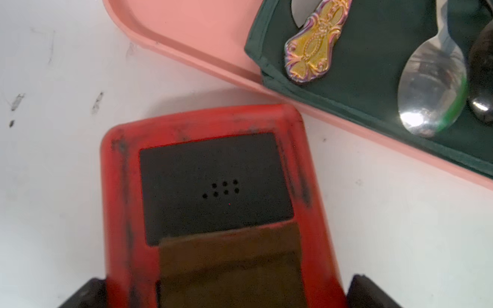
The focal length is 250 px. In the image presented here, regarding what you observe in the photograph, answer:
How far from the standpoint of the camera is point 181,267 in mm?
83

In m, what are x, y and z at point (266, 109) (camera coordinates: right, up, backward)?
(0.008, 0.017, -0.104)

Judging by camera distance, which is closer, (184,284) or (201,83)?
(184,284)

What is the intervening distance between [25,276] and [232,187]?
106 millimetres

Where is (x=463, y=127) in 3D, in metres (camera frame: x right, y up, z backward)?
(0.119, 0.014, -0.148)

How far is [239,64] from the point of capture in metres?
0.137

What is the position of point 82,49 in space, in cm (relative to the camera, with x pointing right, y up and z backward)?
(-8.9, 5.3, -12.8)

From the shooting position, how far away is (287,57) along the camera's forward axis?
0.444ft

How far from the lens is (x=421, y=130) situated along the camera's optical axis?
0.142 m

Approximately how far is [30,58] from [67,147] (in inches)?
1.97

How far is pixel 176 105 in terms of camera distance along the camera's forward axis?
0.430ft

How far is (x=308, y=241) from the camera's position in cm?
9.3

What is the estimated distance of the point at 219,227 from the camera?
8.7cm

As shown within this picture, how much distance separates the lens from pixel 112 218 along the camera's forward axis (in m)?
0.084

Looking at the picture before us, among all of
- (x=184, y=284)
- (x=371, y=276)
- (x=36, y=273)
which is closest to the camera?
(x=184, y=284)

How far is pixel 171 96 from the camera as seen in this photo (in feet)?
0.431

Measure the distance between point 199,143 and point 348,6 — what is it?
0.118 m

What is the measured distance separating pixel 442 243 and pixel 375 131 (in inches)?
2.59

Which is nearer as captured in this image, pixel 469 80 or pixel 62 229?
pixel 62 229

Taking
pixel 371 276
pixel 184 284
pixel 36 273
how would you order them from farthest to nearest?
1. pixel 371 276
2. pixel 36 273
3. pixel 184 284

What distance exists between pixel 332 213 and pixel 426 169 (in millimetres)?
60

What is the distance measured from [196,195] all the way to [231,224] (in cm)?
1.5
